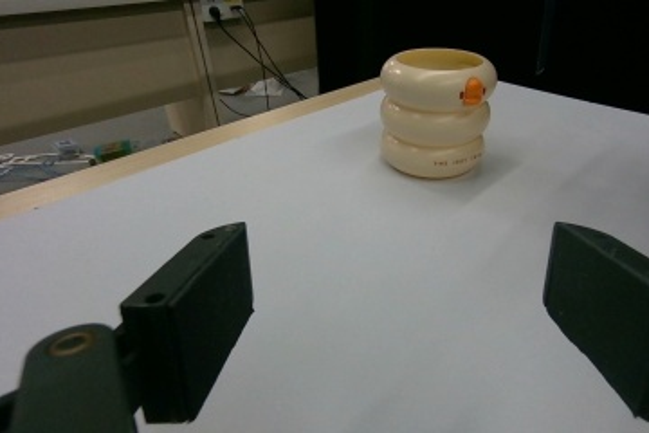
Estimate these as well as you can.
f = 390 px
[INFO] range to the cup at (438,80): 31.5 cm
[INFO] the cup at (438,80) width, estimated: 9.7 cm
